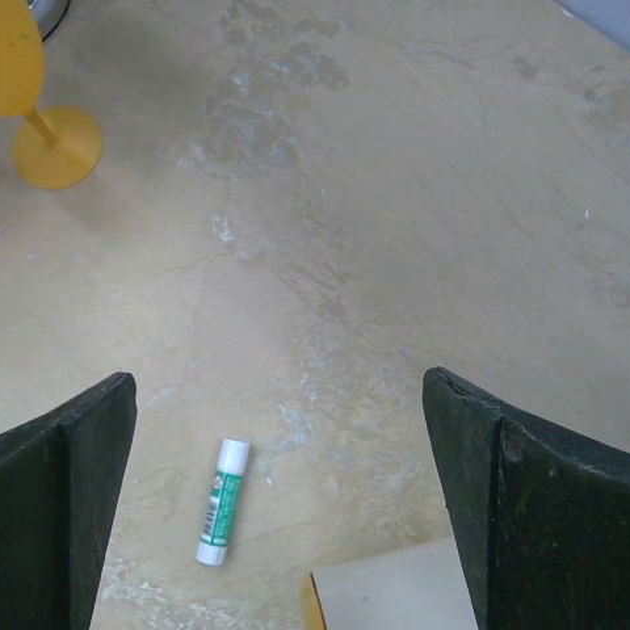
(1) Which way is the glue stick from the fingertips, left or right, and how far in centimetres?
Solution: left by 4
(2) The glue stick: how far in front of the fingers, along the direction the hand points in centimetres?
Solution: 2
